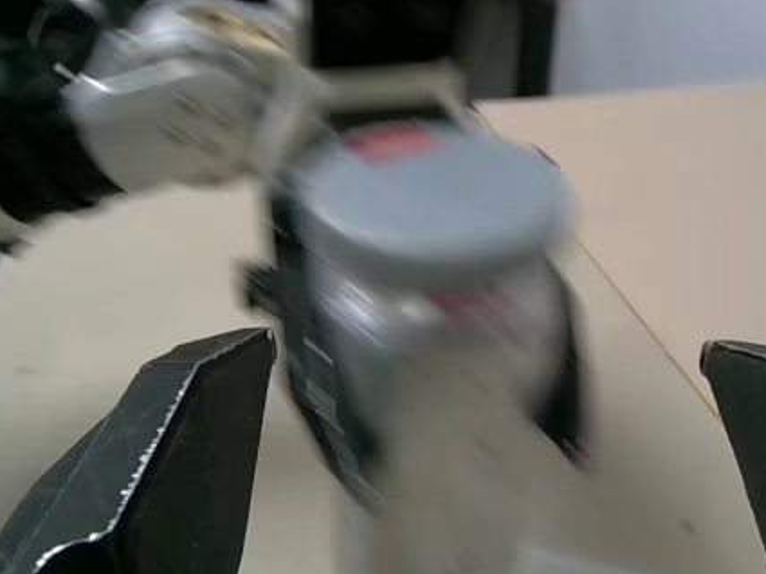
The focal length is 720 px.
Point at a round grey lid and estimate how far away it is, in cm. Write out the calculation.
Pixel: (415, 204)
Edge pixels: (301, 204), (566, 204)
Span in the image = 566 - 301 = 265 px
Actual span ≈ 4.6 cm
Depth = focal length · actual span / span in the image = 720 · 4.6 / 265 = 12.5 cm
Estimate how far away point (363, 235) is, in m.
0.11
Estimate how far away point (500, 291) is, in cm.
11.6
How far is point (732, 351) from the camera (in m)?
0.10
